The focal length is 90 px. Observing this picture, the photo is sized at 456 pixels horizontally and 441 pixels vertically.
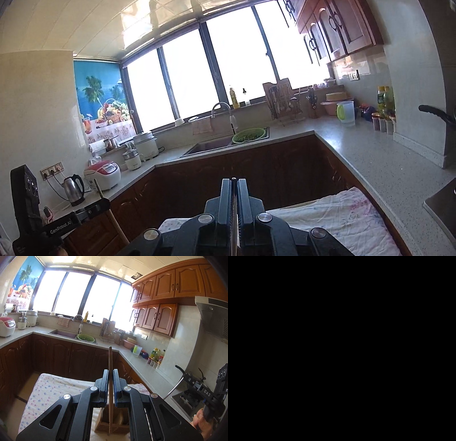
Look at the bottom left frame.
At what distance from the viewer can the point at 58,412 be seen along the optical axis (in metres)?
0.05

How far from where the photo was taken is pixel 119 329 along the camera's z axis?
2003mm

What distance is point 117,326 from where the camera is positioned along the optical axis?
2.00 meters

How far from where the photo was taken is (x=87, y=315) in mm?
1619

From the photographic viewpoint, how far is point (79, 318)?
5.309 ft

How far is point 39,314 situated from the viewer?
1322 millimetres

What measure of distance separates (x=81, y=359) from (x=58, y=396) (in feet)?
3.11

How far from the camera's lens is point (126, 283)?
1.65 metres

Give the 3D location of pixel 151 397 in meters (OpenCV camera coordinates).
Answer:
(0.038, 0.043, 0.064)

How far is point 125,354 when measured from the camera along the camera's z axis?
126.7 centimetres

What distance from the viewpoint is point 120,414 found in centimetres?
24.5

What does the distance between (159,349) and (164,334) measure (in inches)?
15.50

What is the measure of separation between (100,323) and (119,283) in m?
1.14

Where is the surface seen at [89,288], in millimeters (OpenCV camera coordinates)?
(-455, -1328, 1565)

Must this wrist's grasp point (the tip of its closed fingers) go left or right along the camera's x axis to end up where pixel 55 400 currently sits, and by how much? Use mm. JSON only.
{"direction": "left", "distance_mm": 266}

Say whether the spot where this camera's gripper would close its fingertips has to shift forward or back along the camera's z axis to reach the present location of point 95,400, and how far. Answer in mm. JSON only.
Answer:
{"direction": "back", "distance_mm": 62}

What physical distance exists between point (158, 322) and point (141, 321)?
40.3 cm

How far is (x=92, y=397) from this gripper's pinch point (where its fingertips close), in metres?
0.06

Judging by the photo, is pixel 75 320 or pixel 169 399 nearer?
pixel 169 399

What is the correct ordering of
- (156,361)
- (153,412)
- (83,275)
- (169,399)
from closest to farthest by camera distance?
(153,412) < (169,399) < (156,361) < (83,275)

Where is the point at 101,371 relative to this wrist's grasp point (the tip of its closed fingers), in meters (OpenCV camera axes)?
(-0.141, 0.338, 1.299)

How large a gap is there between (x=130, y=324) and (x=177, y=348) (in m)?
1.15

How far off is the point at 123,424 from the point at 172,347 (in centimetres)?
92.8

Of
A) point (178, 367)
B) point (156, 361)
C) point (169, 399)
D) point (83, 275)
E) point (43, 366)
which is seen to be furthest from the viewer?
point (83, 275)

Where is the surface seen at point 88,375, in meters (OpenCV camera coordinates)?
(-0.348, 0.431, 1.400)

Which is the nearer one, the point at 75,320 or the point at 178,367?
the point at 178,367

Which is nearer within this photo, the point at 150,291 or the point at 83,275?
the point at 150,291
